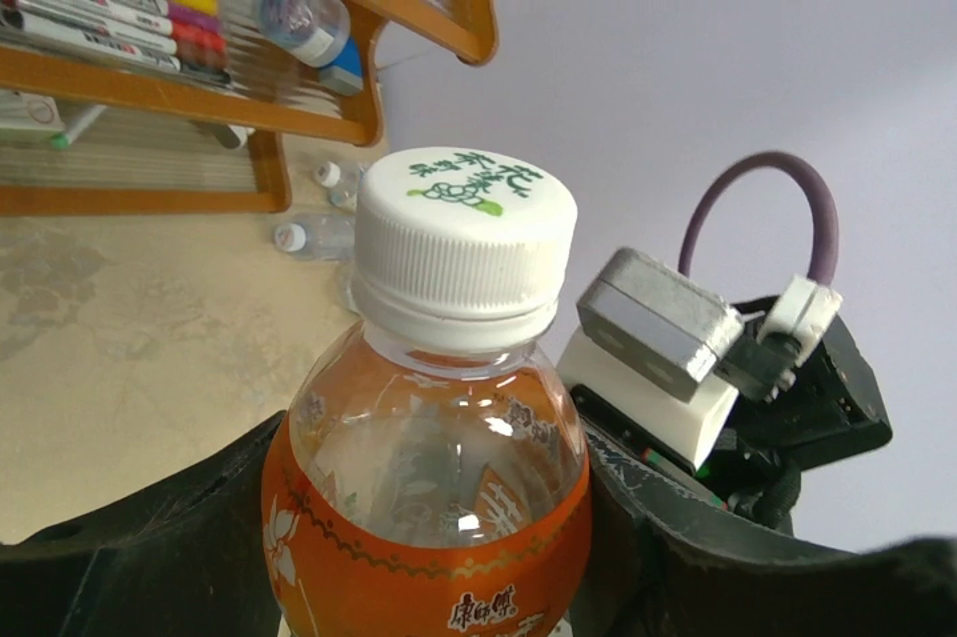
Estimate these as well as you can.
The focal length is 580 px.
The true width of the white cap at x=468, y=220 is 0.034 meters.
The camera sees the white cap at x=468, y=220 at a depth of 0.082 meters.
